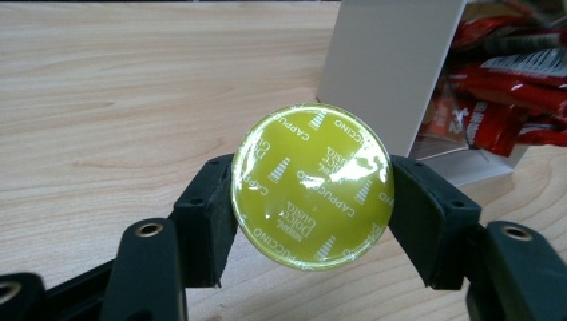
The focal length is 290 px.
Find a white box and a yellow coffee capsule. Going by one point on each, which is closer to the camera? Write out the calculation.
White box: at (392, 35), depth ≈ 17.0 cm
Yellow coffee capsule: at (312, 190), depth ≈ 8.7 cm
Comparison: 8.7 < 17.0
Closer: yellow coffee capsule
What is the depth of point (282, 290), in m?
0.160
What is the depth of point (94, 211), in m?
0.171
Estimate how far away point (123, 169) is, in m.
0.192
